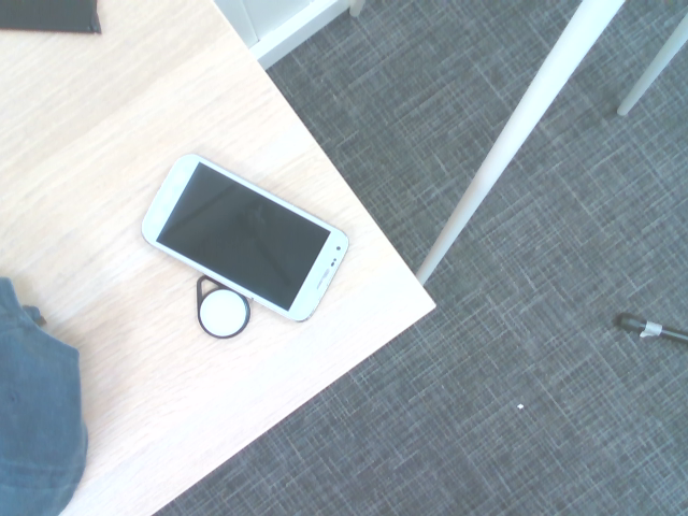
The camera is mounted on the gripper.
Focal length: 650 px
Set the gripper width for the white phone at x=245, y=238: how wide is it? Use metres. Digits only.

0.068

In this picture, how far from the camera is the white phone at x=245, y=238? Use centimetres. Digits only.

43.5

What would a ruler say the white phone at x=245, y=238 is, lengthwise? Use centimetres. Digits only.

13.0

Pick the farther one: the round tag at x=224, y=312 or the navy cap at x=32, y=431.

round tag

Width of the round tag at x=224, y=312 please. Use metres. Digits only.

0.037

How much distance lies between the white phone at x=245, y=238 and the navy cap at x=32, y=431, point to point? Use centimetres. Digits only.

16.9

